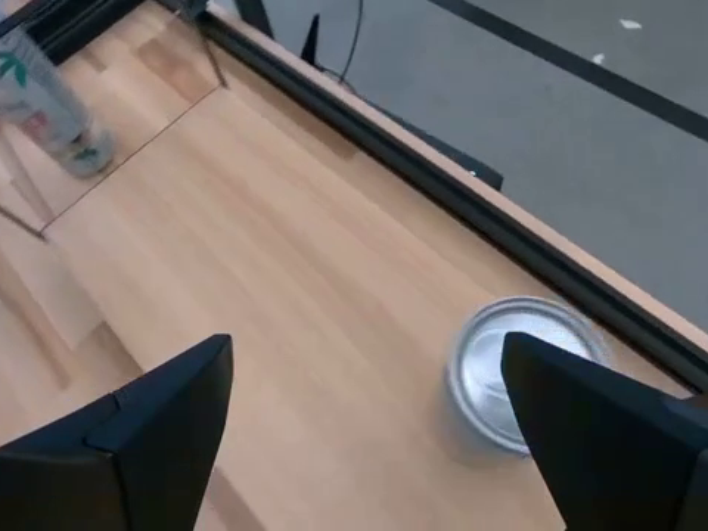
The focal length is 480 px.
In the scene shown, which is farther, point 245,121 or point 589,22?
point 589,22

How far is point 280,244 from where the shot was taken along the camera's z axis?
0.34 meters

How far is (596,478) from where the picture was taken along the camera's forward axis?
0.254ft

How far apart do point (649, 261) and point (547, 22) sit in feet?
2.92

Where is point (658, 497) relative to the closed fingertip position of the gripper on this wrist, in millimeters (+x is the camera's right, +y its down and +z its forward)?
(36, 12, -44)

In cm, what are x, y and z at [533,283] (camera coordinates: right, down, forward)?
(12.9, 1.3, 35.1)

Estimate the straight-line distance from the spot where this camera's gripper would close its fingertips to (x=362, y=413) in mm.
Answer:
191

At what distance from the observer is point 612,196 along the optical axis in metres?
1.32

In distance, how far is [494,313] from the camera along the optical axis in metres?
0.17

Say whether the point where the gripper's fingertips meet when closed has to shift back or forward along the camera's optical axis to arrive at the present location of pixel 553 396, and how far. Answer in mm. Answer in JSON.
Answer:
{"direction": "back", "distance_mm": 21}

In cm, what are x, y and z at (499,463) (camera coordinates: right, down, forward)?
(8.1, 11.1, 26.8)

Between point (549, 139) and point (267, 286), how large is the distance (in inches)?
51.99

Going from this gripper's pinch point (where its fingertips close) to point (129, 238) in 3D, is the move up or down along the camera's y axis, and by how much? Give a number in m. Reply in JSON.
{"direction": "up", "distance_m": 0.040}

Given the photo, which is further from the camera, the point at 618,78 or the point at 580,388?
the point at 618,78

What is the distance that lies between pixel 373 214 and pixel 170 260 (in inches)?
6.06

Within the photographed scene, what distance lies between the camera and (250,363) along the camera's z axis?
30.8 centimetres

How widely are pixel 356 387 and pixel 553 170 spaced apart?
126.8cm

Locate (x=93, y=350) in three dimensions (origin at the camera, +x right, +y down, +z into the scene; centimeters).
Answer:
(-21.2, 6.9, 37.6)

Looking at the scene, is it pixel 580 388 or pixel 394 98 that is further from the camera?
pixel 394 98

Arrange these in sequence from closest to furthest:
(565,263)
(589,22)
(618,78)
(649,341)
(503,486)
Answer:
(503,486), (649,341), (565,263), (618,78), (589,22)

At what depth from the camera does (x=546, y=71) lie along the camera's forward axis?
153.1 cm

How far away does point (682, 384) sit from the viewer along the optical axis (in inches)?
12.17

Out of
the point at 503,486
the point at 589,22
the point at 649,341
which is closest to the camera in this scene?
the point at 503,486

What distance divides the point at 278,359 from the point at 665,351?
24.6 centimetres

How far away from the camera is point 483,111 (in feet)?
4.90

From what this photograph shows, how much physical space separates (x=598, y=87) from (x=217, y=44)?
1357 mm

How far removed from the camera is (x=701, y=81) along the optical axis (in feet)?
4.78
